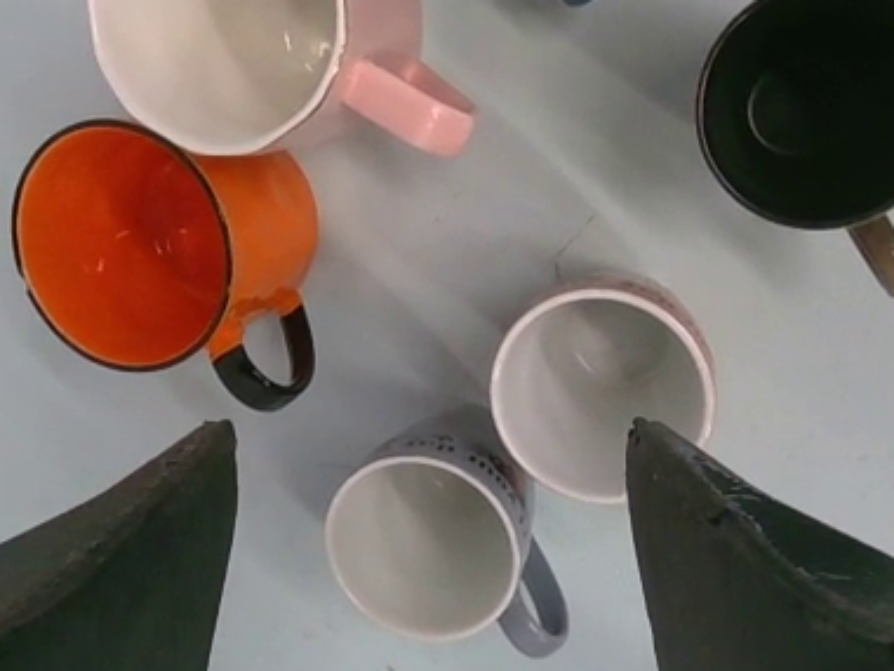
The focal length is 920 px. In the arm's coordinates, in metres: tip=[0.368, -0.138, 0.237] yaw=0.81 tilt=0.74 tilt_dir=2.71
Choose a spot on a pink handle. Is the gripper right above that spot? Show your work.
Pink handle: at (401, 95)
Going straight down, the gripper lands at: (568, 305)
Gap right in the image ≈ -0.047 m
Gap up in the image ≈ 0.062 m
Image right, in the arm's axes = (cos(yaw), sin(yaw)) = (cos(0.81), sin(0.81)) = (0.689, 0.724)
Image up, in the arm's axes = (-sin(yaw), cos(yaw)) = (-0.724, 0.689)
Move = gap right * image right + gap up * image up = -0.047 * (0.689, 0.724) + 0.062 * (-0.724, 0.689) = (-0.077, 0.009) m
Target = tip + move = (0.368, -0.138) + (-0.077, 0.009) = (0.291, -0.129) m
Distance to move = sqrt((-0.077)^2 + 0.009^2) = 0.078 m
Lined up (within 0.02 m)? 0.078 >= 0.02, so no
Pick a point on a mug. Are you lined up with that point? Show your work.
Mug: at (255, 12)
Going straight down, the gripper lands at: (568, 305)
Gap right in the image ≈ -0.134 m
Gap up in the image ≈ 0.100 m
Image right, in the arm's axes = (cos(yaw), sin(yaw)) = (cos(0.81), sin(0.81)) = (0.689, 0.724)
Image up, in the arm's axes = (-sin(yaw), cos(yaw)) = (-0.724, 0.689)
Move = gap right * image right + gap up * image up = -0.134 * (0.689, 0.724) + 0.100 * (-0.724, 0.689) = (-0.165, -0.028) m
Target = tip + move = (0.368, -0.138) + (-0.165, -0.028) = (0.203, -0.166) m
Distance to move = sqrt((-0.165)^2 + (-0.028)^2) = 0.167 m
Lined up (within 0.02 m)? 0.167 >= 0.02, so no
